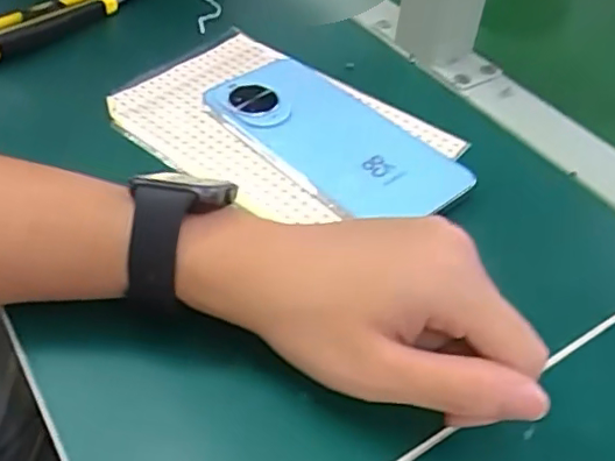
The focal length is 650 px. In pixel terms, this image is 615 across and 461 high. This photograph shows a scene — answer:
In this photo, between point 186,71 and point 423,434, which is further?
point 186,71

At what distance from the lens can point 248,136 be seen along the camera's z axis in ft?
1.24

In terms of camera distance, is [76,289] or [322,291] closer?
[322,291]

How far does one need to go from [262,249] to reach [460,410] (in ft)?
0.32

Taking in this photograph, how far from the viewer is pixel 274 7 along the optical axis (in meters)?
0.59

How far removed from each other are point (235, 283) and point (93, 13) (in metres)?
0.31

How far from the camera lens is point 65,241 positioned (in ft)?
0.87

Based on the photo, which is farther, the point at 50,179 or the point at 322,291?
the point at 50,179

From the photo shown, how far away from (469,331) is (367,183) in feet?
0.45

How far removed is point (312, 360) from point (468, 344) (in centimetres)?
5.8

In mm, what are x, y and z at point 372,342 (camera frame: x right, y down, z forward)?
(24, 41, 237)

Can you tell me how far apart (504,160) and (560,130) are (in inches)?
2.49

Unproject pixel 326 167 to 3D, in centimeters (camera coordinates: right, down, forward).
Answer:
(1.1, -3.5, 36.3)

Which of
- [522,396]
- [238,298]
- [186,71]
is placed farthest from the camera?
[186,71]

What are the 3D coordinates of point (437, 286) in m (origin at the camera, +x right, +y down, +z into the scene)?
(0.047, 0.020, 0.235)

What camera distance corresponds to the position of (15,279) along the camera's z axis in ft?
0.91

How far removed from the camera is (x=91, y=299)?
285 mm

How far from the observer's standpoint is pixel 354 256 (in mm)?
252

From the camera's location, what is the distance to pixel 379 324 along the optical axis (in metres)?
0.24

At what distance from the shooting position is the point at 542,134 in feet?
1.42

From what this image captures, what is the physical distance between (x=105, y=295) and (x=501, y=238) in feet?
0.65

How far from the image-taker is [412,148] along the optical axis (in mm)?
368

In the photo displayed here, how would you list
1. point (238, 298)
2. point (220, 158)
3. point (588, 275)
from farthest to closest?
point (220, 158), point (588, 275), point (238, 298)
